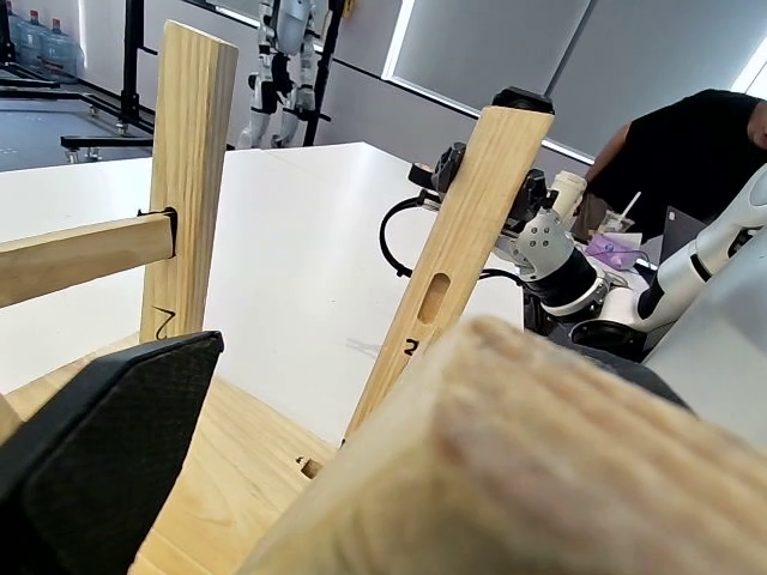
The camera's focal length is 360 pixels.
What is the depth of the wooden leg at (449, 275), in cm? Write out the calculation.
Real size ≈ 3.5 cm
Opposite edges: (418, 261), (473, 287)
Size in pixels = sqrt((473 - 418)^2 + (287 - 261)^2) = 61 px
Distance = focal length * real size / size in pixels = 360 * 3.5 / 61 = 20.7 cm
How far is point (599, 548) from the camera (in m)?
0.058
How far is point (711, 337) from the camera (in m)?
0.229
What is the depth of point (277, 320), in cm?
39.1
